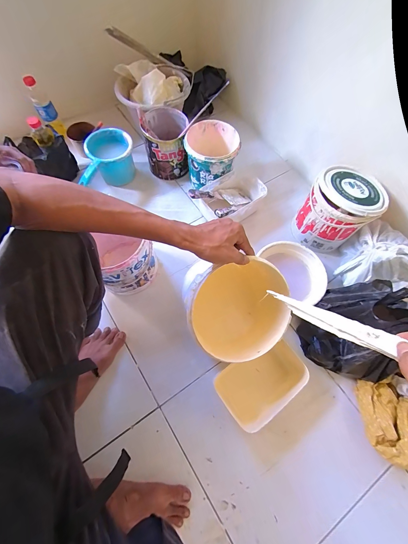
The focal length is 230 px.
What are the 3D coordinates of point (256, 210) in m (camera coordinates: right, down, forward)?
(0.179, -0.209, 0.791)

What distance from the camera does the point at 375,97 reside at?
73.1cm

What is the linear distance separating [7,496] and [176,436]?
0.393 metres

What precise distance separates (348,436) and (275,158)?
3.002ft

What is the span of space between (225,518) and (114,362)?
1.364ft

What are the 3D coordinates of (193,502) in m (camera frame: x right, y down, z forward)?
(-0.023, 0.497, 0.495)

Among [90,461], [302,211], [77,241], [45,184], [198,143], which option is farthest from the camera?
[198,143]

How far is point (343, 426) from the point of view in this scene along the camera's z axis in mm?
576

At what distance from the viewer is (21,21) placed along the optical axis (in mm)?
665

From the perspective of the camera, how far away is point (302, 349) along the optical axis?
642 mm

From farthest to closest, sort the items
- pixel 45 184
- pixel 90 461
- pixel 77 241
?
pixel 90 461, pixel 77 241, pixel 45 184

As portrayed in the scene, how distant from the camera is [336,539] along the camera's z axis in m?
0.530

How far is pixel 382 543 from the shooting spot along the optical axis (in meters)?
0.480

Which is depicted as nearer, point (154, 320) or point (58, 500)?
point (58, 500)

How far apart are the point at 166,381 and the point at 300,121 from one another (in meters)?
0.985

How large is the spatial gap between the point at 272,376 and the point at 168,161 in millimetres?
710

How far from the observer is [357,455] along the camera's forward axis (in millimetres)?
537

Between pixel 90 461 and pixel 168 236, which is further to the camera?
pixel 90 461

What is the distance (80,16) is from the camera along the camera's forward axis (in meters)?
0.659

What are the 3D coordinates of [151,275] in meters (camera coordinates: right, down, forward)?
(-0.148, 0.009, 0.655)

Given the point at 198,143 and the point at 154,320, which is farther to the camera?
the point at 198,143

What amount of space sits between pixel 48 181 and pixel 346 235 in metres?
0.695

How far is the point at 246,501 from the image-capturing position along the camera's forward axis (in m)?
0.499
